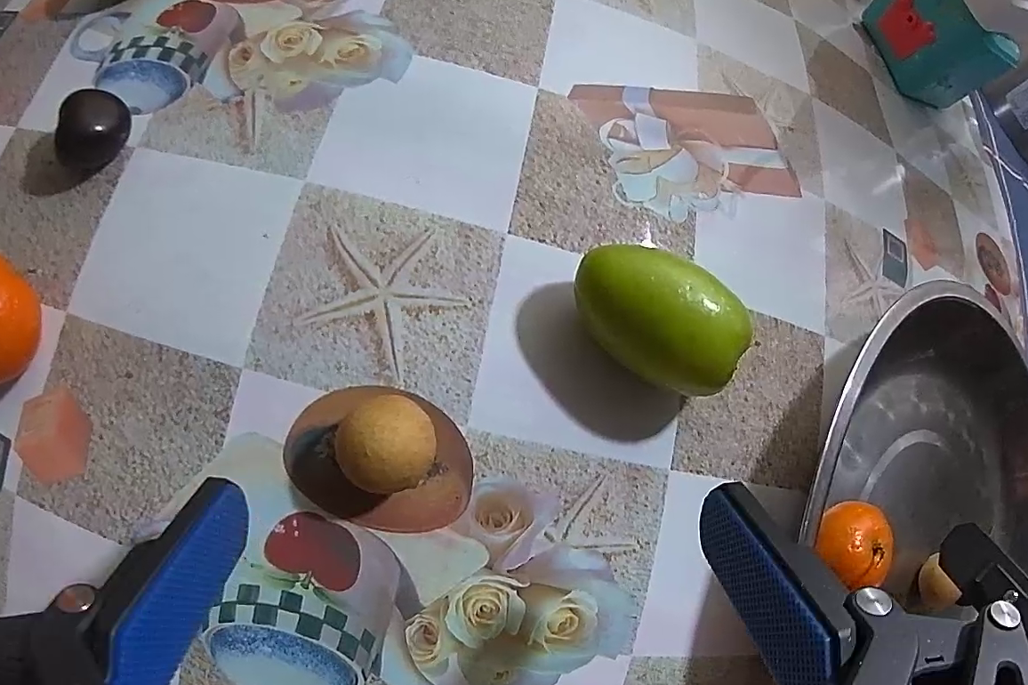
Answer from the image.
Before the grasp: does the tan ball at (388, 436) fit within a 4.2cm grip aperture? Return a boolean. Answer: True
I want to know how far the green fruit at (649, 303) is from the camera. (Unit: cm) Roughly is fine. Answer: 14
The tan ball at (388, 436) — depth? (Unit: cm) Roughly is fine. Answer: 13
